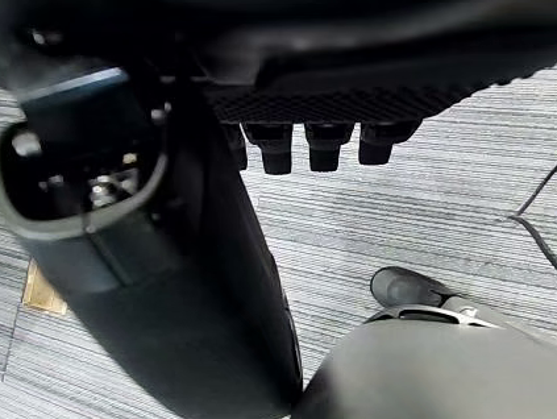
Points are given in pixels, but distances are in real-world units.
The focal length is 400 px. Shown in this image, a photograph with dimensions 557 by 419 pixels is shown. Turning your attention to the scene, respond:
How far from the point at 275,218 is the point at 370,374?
56.8 cm

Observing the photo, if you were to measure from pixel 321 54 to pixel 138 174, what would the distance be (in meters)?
0.03

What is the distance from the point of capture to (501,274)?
22.80 inches

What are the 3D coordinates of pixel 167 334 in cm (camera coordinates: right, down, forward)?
(-1.8, 2.0, 6.4)

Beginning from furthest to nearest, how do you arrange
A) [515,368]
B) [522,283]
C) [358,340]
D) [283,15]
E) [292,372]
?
1. [522,283]
2. [358,340]
3. [515,368]
4. [292,372]
5. [283,15]

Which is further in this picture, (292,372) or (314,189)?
(314,189)

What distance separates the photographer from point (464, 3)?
0.06 metres

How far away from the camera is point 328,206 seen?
647mm

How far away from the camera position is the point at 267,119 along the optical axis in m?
0.09

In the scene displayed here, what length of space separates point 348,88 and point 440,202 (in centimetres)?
60.7

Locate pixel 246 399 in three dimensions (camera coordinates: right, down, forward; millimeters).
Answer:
(-7, 40, 82)

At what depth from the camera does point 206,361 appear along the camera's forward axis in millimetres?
71

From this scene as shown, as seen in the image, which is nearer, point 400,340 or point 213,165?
point 213,165

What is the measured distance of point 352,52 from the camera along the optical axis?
6.1cm

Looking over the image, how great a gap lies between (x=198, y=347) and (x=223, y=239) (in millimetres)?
20

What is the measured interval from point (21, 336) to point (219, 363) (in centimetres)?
92.2

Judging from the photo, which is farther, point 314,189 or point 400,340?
point 314,189

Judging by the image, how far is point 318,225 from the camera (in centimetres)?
64.9

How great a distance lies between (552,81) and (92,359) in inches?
35.82

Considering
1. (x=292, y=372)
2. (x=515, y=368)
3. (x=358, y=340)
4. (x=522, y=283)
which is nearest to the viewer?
(x=292, y=372)

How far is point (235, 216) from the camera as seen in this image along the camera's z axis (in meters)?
0.07

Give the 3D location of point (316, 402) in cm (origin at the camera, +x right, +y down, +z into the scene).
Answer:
(1.0, 5.1, 10.1)

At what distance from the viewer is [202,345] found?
0.07 metres
